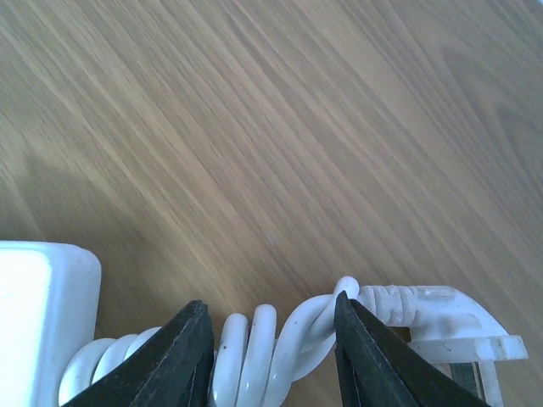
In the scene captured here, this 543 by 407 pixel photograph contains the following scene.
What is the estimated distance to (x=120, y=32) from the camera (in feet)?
0.428

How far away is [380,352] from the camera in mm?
64

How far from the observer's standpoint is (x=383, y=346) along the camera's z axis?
65 mm

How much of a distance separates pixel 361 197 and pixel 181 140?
72mm

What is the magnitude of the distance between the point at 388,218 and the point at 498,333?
0.169 feet

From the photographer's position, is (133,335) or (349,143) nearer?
(133,335)

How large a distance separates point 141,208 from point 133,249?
15 mm

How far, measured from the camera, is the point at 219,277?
4.59 inches

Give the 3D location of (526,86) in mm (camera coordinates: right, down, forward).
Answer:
(115, -54, 149)

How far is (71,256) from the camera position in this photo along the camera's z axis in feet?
0.299

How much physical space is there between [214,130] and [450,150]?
9.7 centimetres

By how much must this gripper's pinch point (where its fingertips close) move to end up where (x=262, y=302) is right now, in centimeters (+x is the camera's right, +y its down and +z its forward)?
(-0.4, 0.1, 2.1)

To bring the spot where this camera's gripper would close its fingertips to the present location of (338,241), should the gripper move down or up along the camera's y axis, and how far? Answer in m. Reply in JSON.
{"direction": "up", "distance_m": 0.019}

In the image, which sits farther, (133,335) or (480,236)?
(480,236)

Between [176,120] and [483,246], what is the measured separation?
0.425 ft

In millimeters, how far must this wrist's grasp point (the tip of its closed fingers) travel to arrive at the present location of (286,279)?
25

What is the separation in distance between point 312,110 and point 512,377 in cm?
12.6

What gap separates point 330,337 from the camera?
0.104m

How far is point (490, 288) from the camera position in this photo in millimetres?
127

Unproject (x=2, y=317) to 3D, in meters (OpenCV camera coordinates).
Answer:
(-0.067, 0.028, 0.082)

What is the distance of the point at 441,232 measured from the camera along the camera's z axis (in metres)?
0.130

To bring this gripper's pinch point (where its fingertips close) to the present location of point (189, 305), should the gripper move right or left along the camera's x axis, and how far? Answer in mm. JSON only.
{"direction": "left", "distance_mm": 23}

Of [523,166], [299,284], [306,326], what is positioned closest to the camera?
[306,326]

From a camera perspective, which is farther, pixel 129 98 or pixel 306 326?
pixel 129 98

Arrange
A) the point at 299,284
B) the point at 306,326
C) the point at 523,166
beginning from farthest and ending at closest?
1. the point at 523,166
2. the point at 299,284
3. the point at 306,326

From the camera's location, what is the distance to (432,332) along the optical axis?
11.0cm

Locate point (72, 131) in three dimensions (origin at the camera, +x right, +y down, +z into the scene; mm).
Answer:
(-73, -27, 121)
